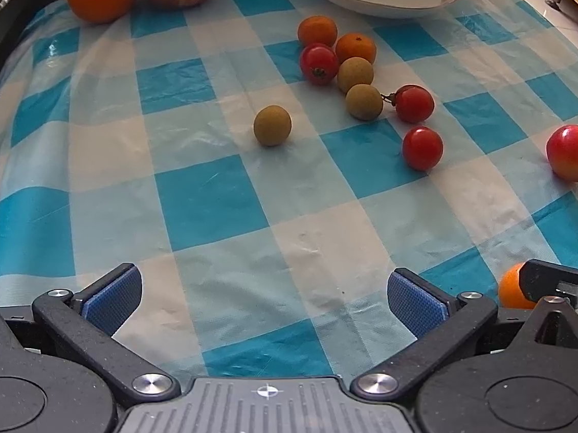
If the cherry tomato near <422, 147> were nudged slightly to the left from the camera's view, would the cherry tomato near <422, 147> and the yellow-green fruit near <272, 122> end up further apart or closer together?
Closer together

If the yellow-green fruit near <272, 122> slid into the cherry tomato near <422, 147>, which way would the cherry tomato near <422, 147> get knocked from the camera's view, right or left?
Right

